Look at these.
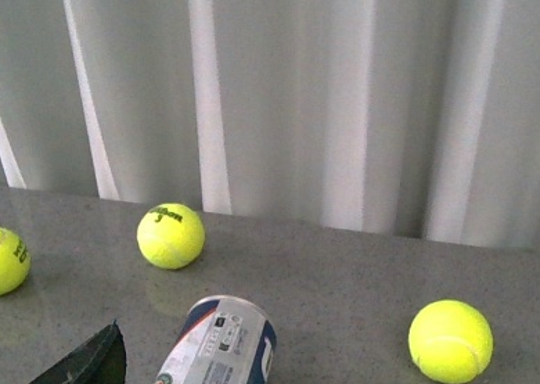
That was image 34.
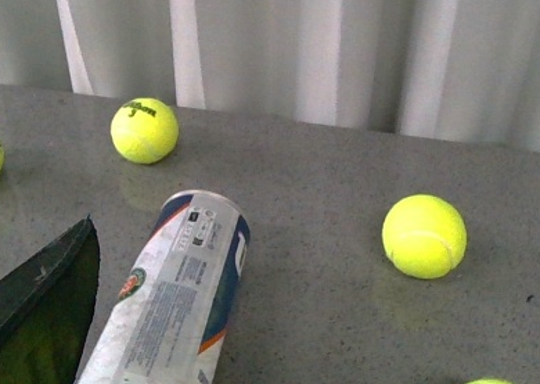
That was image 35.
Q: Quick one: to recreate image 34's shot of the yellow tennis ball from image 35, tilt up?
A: yes
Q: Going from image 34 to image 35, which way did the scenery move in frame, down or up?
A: up
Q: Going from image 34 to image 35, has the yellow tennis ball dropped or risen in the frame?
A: risen
